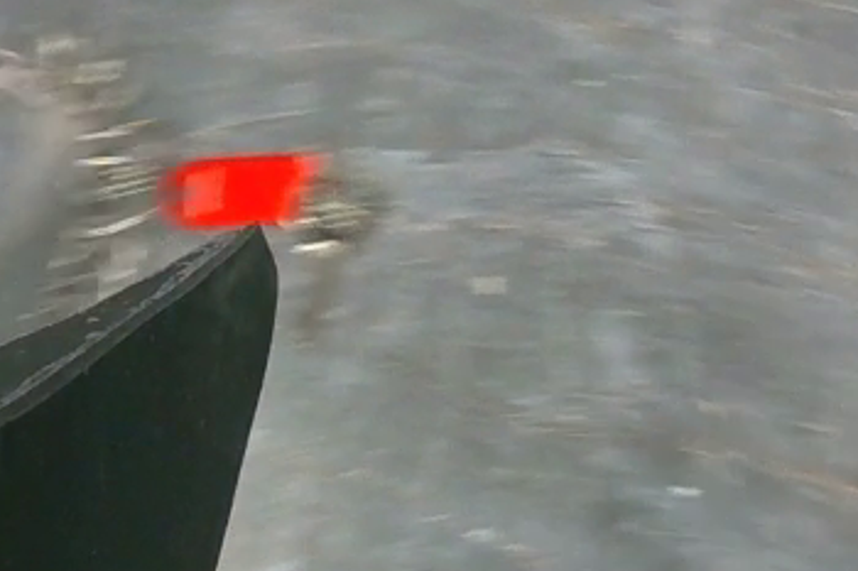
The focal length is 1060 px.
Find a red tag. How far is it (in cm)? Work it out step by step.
Position in the image: (224, 189)
Opposite edges: (165, 192), (307, 192)
Span in pixels = 307 − 165 = 142 px
Actual span ≈ 4.2 cm
Depth = focal length × actual span / span in pixels = 1060 × 4.2 / 142 = 31.4 cm
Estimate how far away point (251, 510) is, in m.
0.277
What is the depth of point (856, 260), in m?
0.320
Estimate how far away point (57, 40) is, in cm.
33.7
